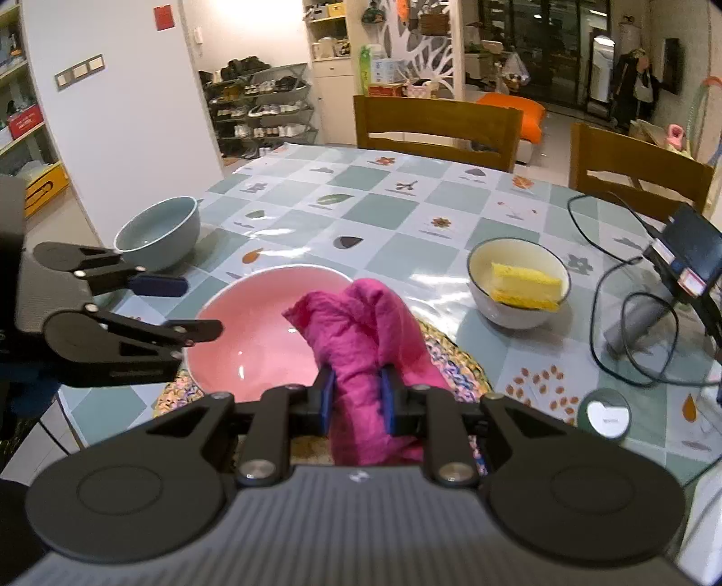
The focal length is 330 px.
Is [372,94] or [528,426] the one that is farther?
[372,94]

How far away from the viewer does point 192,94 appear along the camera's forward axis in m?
1.45

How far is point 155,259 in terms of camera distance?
1.453 ft

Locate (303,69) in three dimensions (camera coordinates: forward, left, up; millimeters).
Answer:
(2388, 443, 1917)

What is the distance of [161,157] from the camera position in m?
1.45

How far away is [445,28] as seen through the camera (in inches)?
74.63

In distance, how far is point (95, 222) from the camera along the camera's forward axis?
1262mm

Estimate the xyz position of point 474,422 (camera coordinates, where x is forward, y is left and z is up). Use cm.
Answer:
(8.2, -3.2, -3.5)

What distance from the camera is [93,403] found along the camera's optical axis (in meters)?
0.32

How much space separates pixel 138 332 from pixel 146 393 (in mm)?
210

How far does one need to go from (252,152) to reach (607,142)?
3210 millimetres

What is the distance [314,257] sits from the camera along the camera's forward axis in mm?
475

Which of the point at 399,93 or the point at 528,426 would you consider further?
the point at 399,93

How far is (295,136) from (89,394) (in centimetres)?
285.9

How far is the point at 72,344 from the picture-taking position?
128mm

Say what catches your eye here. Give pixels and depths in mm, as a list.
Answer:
- magenta cloth (370, 334): 143 mm
- yellow sponge (526, 284): 271 mm

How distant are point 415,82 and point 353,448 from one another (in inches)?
112.02

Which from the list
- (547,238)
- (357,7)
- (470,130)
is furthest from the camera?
(357,7)
